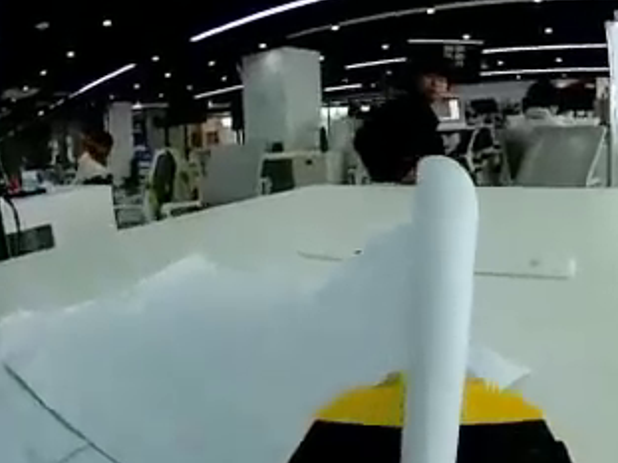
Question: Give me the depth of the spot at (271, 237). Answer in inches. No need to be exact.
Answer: around 24 inches

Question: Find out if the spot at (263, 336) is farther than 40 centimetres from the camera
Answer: no

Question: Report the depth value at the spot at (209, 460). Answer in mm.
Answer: around 169 millimetres

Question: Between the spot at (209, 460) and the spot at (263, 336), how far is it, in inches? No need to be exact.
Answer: around 5 inches

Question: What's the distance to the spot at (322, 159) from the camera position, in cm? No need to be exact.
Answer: around 363 centimetres

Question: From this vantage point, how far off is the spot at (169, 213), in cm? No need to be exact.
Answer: around 241 centimetres

